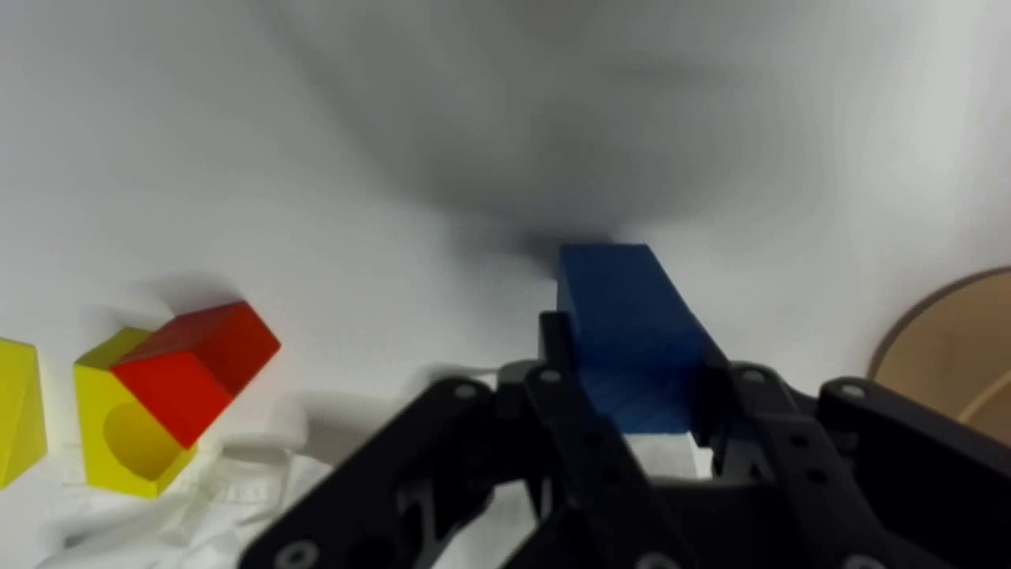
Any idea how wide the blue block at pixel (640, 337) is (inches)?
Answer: 1.3 in
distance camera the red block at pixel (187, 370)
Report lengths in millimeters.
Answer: 193 mm
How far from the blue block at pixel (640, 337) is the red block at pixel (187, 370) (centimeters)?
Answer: 15.0 cm
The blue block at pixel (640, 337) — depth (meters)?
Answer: 0.137 m
